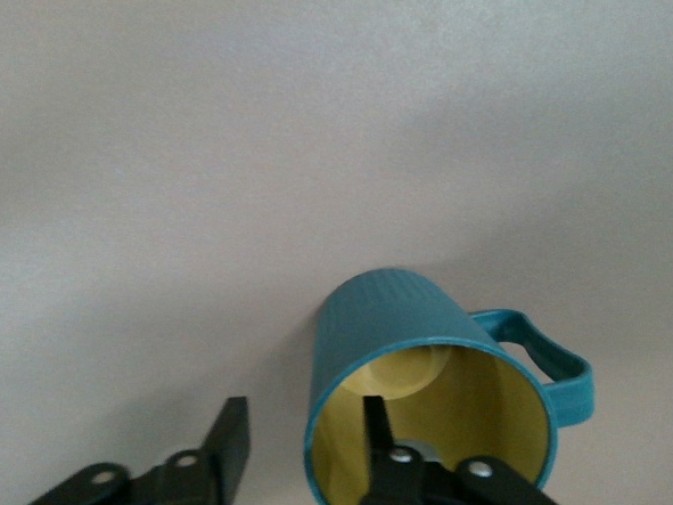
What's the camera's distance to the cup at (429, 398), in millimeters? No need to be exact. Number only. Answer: 213
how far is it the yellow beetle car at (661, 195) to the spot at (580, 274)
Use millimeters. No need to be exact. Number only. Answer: Not in this picture
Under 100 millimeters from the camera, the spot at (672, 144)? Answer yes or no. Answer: No
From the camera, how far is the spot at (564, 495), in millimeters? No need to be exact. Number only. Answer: 256
